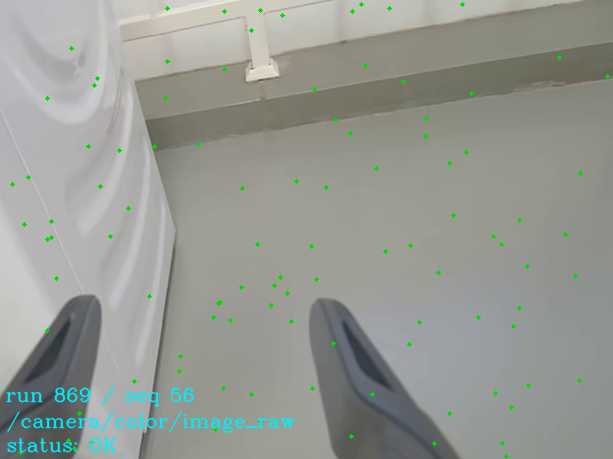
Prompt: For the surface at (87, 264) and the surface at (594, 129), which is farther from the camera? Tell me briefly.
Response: The surface at (594, 129).

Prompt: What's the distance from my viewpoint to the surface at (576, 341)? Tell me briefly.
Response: Maybe 58.7 centimeters.

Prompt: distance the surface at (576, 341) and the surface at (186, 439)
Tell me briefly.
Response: Around 40.4 centimeters.

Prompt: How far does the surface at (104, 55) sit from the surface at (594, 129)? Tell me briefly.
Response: They're about 74.1 centimeters apart.

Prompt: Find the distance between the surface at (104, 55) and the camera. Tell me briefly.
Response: Close to 56.6 centimeters.

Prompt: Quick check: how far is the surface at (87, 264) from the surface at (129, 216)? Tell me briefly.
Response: Roughly 15.1 centimeters.

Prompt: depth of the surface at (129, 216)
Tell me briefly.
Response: About 58.7 centimeters.

